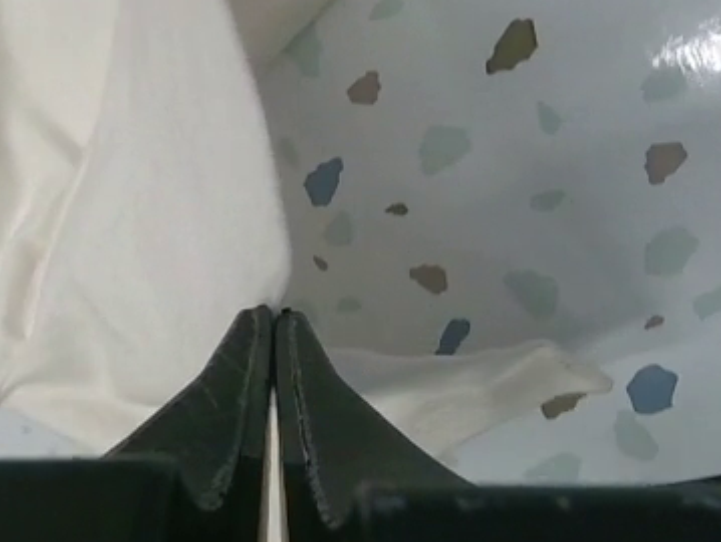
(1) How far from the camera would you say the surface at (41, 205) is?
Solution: 24.8 cm, roughly.
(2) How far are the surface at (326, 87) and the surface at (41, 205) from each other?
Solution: About 10.7 cm, straight-line.
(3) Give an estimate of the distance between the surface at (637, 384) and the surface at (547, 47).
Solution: Estimated: 9.4 cm.
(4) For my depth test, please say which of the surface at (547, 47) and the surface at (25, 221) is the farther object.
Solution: Farther: the surface at (25, 221)
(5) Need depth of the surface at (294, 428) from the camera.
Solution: Somewhere near 9.0 cm.
